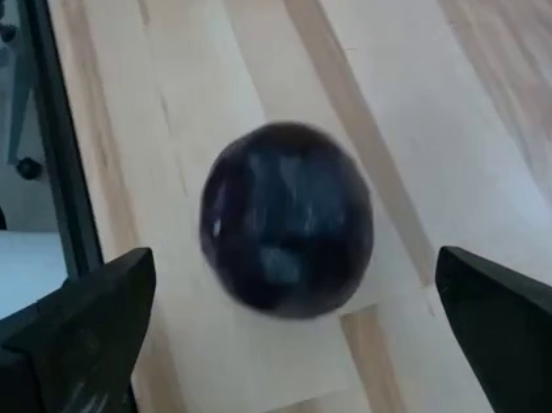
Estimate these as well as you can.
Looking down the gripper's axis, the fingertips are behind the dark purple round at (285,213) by 2 cm.
